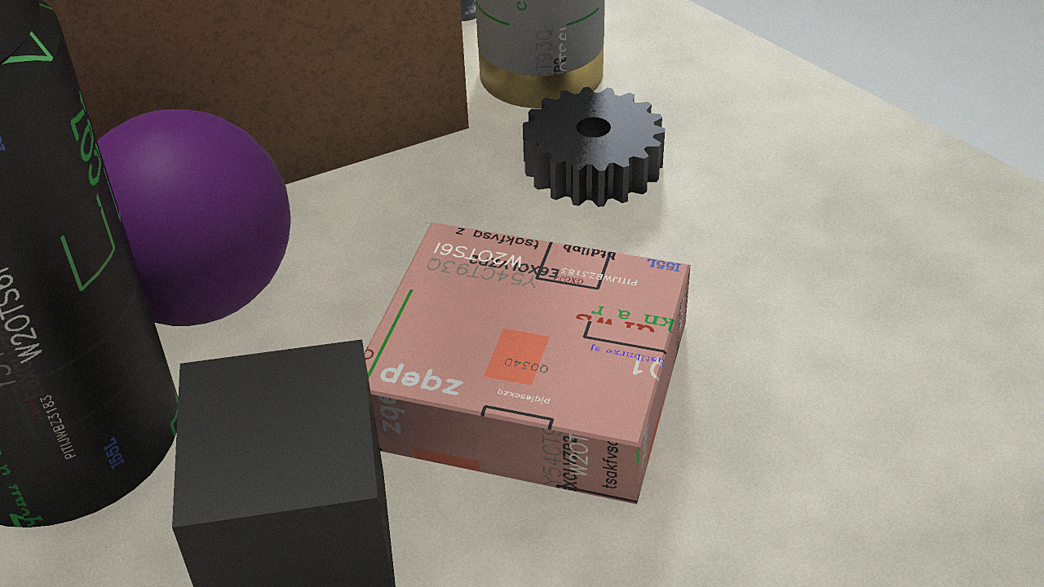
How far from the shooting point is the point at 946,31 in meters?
1.696

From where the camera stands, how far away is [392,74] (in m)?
0.454

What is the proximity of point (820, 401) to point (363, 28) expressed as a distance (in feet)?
0.650

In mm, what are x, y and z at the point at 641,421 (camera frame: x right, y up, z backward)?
(32, -34, -342)

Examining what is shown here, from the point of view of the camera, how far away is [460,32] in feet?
1.496

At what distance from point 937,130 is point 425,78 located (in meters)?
0.192

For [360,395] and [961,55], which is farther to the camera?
[961,55]

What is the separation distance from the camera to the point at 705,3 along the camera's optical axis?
1.763 metres

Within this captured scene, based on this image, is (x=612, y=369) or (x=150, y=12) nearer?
(x=612, y=369)

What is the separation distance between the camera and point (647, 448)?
1.162 feet

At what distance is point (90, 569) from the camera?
1.125ft

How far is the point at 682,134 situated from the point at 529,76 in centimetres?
6.2

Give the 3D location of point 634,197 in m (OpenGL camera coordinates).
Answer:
(0.040, 0.034, -0.452)

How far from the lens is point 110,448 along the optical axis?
34.0 centimetres

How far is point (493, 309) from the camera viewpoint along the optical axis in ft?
1.229

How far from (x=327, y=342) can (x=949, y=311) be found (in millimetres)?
199
